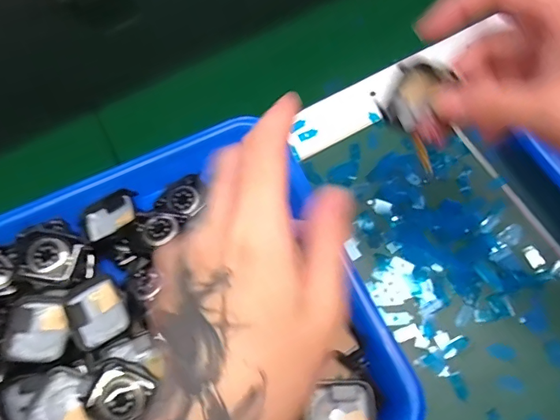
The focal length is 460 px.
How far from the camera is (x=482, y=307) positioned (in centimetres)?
31.3

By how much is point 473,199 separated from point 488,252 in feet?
0.138

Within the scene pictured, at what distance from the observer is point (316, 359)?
182 mm

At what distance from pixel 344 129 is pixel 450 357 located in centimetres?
18.5

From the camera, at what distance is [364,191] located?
351mm

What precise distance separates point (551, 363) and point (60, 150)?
1.006 metres

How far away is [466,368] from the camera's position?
0.982ft

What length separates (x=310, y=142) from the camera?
37.3 cm

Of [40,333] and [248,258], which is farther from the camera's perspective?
[40,333]

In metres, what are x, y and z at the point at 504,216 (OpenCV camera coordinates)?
(0.165, 0.004, 0.338)

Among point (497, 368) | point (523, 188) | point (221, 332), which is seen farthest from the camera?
point (523, 188)

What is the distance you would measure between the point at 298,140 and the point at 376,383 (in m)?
0.194

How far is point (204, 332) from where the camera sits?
17.1 cm

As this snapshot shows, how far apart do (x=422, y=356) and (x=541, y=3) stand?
216 millimetres

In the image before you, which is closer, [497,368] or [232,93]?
[497,368]

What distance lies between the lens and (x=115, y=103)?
103.4 cm

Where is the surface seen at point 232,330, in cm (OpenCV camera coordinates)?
(-1.7, 4.4, 16.8)

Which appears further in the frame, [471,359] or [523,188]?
[523,188]

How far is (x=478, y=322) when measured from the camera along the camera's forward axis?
310 millimetres

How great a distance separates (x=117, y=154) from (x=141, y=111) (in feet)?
0.383

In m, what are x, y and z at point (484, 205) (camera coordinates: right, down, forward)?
(0.152, -0.003, 0.342)

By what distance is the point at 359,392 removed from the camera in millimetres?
274

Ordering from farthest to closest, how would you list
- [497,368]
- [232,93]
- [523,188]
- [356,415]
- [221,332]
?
[232,93] > [523,188] > [497,368] > [356,415] > [221,332]
